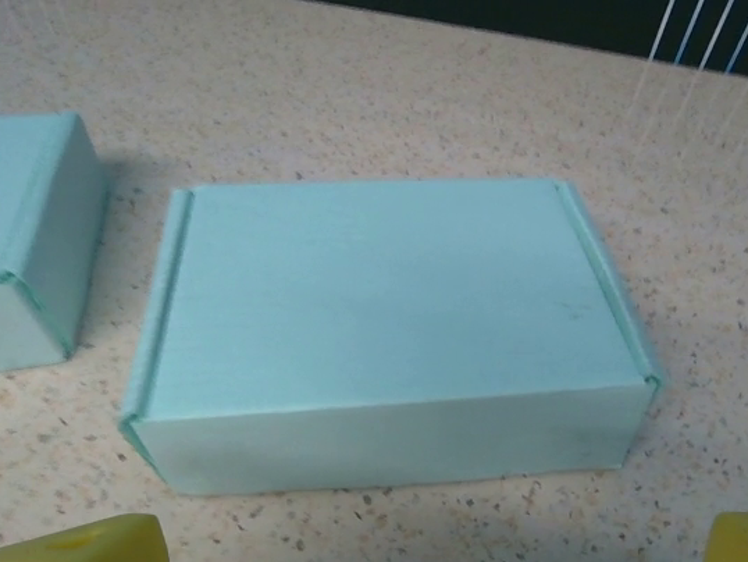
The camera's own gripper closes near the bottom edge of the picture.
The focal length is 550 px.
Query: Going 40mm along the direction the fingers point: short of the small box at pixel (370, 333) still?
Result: yep
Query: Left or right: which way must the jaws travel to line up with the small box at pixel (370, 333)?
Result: Left, that's it.
